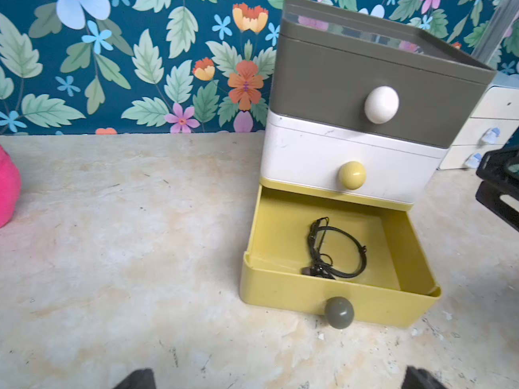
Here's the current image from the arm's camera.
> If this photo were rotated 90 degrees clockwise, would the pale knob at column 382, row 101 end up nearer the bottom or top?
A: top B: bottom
B
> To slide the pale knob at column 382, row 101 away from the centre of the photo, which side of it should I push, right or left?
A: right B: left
B
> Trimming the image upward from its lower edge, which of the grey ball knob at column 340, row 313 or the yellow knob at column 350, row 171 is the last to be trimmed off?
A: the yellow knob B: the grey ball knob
A
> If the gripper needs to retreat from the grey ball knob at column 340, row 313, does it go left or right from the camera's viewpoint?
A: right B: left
B
